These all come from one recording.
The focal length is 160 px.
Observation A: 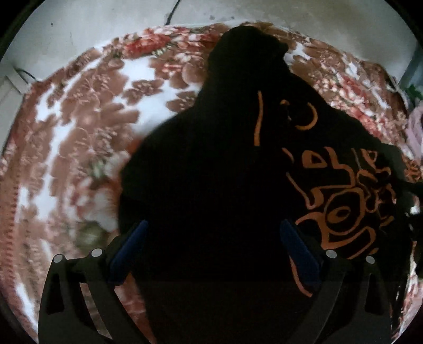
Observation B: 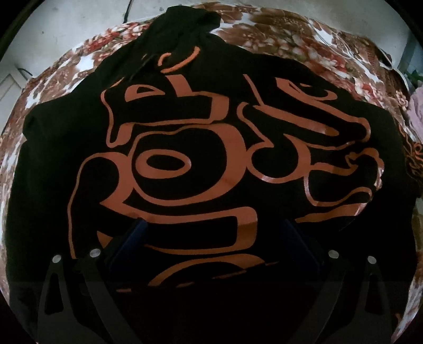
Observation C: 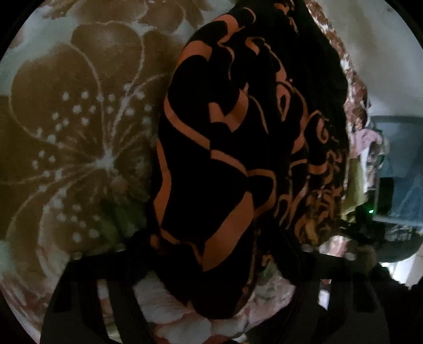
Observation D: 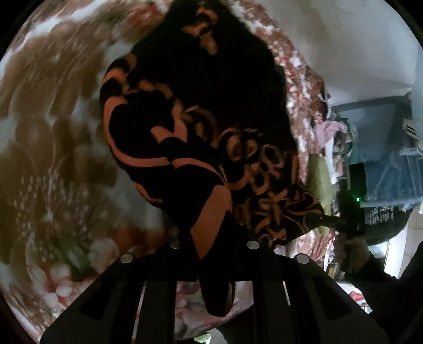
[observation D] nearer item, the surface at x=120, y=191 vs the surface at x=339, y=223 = the surface at x=120, y=191
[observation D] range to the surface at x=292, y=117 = 62.0 centimetres
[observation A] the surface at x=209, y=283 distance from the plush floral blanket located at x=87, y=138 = 28.8 centimetres
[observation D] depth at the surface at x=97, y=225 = 14.2 centimetres
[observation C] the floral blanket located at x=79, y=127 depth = 7.5 centimetres
